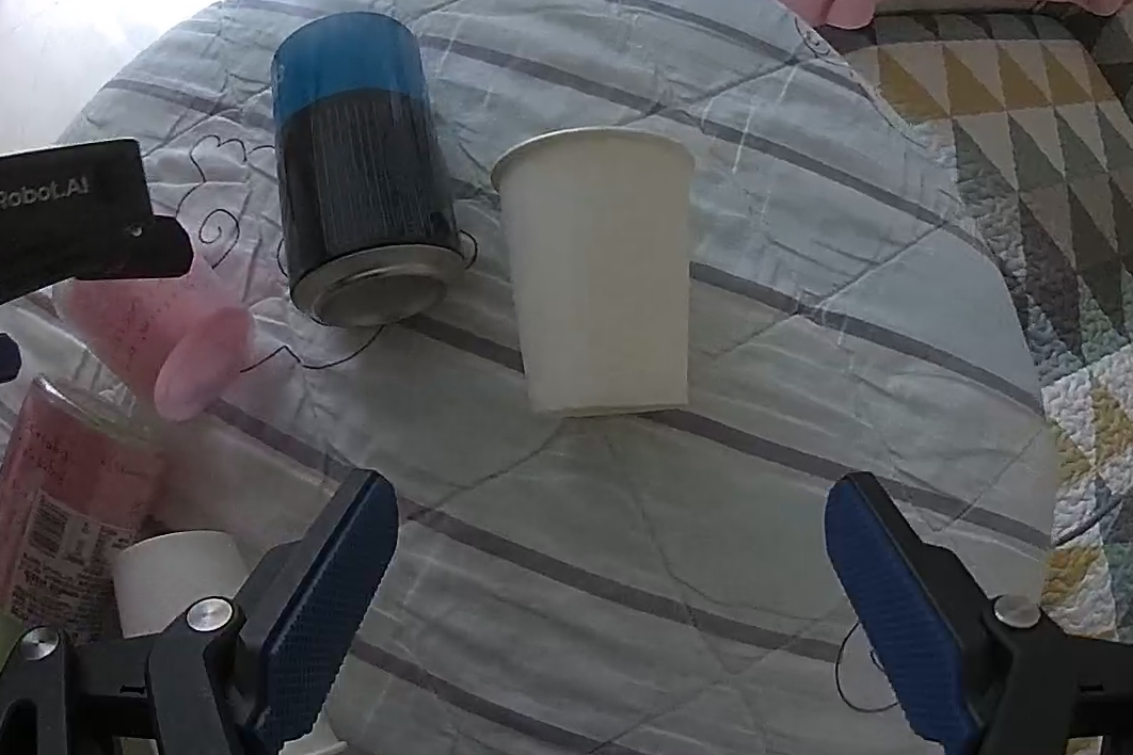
Question: Verify: width of the white paper cup > 3 cm? Return a boolean.
Answer: true

Question: how far is the blue canister at pixel (x=360, y=178) from the round quilted table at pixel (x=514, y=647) in real life
Give it in cm. Leave out the unit.
Answer: 17.4

Question: Tell me the actual length of the white paper cup. Give it in cm. Leave out the unit.
Answer: 9.1

